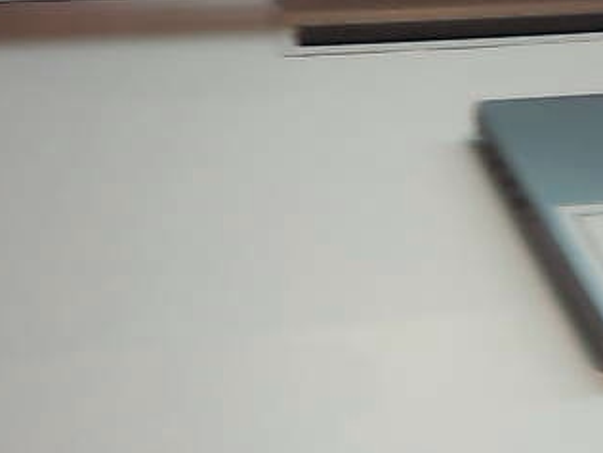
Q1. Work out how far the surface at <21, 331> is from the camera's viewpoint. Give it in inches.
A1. 14.5 in

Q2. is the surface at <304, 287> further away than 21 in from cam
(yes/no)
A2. no

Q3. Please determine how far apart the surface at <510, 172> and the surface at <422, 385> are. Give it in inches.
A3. 6.0 in

